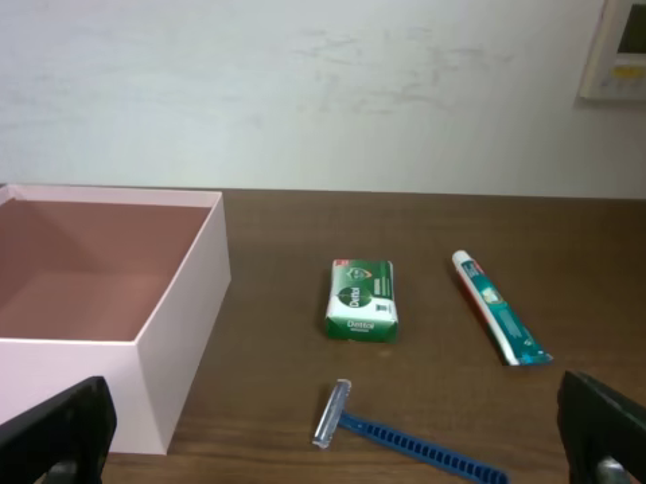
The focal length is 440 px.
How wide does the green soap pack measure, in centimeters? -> 5.2
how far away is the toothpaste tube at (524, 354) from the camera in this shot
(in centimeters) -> 33.3
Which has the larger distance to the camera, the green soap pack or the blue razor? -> green soap pack
